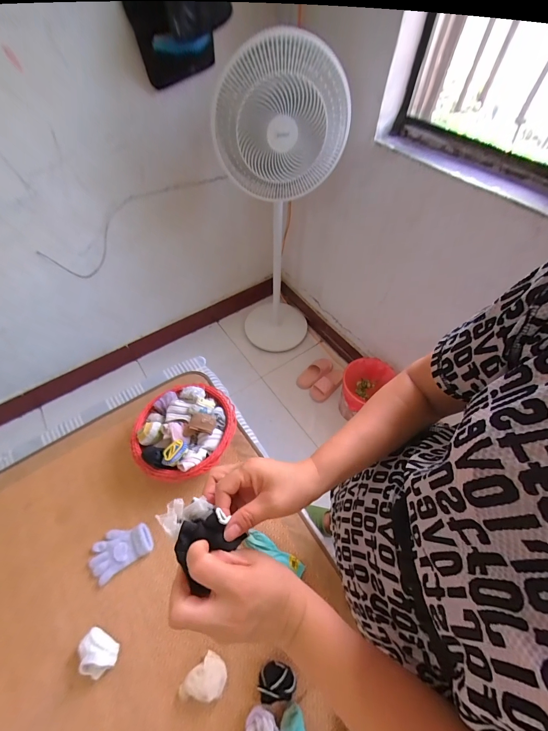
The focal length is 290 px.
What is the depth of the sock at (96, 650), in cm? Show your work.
Edges: (96, 626), (96, 680)
Real size ≈ 11.5 cm
Size in pixels = 680 − 626 = 54 px
Depth = focal length × real size / size in pixels = 290 × 11.5 / 54 = 61.8 cm
